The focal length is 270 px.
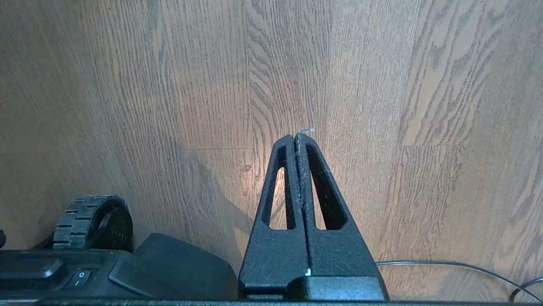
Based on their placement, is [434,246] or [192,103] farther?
[434,246]

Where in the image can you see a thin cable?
[457,264]

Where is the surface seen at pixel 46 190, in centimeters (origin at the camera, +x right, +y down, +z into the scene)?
(-44.3, 6.9, 53.4)

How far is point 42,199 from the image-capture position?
1.780ft

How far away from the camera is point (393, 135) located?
0.462 metres

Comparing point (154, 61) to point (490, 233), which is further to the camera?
point (490, 233)

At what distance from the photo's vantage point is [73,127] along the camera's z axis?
0.477 meters

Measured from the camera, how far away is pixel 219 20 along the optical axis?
40.1cm

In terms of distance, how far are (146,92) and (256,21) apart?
211 millimetres

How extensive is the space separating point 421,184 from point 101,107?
1.897 ft

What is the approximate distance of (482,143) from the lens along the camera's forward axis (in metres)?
0.467

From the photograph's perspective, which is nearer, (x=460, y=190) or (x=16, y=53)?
(x=16, y=53)

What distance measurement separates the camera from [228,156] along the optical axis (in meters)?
0.491

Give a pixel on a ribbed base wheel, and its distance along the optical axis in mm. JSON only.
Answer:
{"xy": [91, 220], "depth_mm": 433}

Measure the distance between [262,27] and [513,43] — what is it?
0.374m

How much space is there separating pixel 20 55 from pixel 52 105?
0.272ft

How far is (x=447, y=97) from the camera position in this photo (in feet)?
1.428

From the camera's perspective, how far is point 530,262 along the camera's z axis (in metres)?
0.579

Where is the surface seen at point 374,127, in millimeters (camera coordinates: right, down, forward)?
(172, -46, 457)
